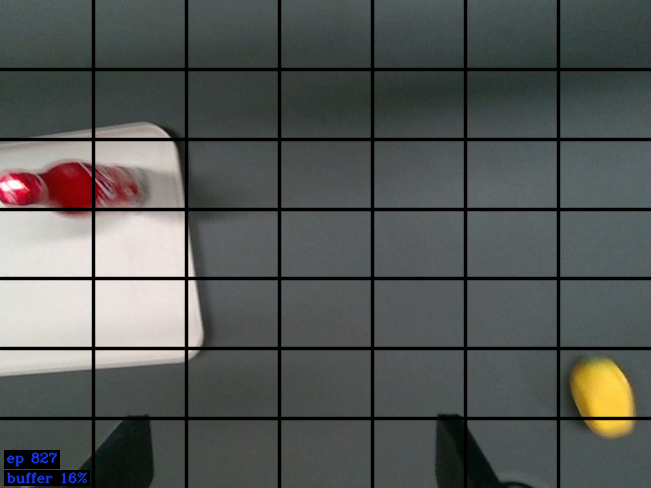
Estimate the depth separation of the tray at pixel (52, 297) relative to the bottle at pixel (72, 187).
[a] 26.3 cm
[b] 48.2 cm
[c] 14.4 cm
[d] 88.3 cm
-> [c] 14.4 cm
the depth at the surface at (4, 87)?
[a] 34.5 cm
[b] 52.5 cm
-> [b] 52.5 cm
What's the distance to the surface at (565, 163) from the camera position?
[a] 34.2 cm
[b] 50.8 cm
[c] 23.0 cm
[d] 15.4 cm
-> [b] 50.8 cm
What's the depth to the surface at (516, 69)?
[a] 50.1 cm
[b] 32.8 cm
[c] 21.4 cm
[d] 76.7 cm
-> [a] 50.1 cm
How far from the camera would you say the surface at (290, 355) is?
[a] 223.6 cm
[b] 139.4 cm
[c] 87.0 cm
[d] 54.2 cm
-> [d] 54.2 cm
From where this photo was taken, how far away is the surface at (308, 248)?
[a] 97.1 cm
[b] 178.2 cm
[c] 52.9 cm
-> [c] 52.9 cm
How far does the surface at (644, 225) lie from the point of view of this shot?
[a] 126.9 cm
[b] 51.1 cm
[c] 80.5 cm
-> [b] 51.1 cm
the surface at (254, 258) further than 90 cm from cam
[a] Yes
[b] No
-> [b] No
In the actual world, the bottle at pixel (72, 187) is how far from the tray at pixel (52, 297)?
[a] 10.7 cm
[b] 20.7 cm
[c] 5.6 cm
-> [b] 20.7 cm
